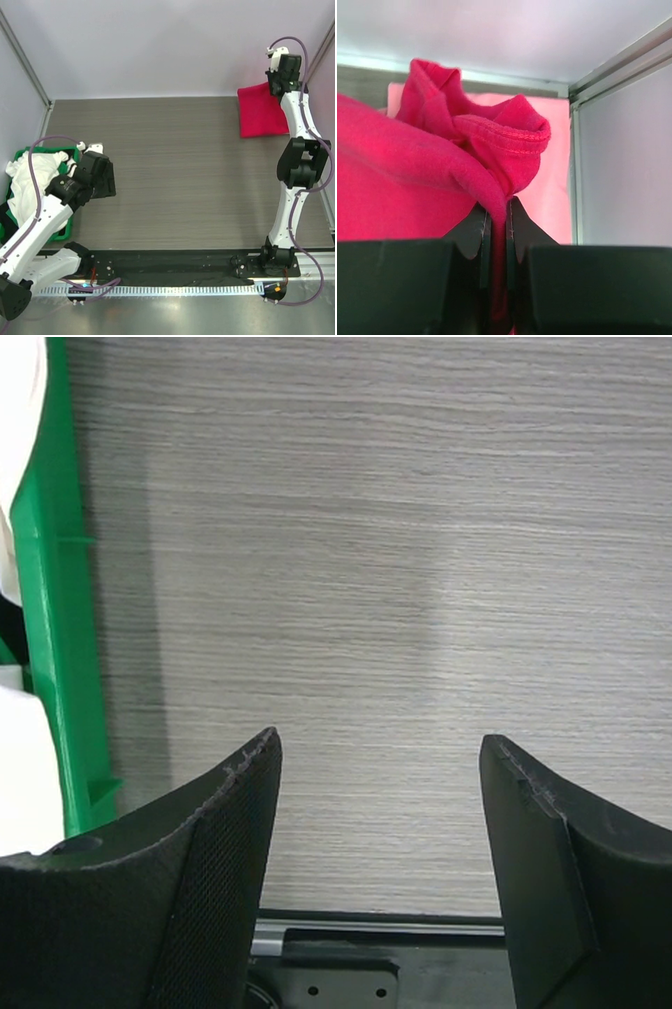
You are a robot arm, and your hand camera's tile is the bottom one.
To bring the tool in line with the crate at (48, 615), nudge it left.
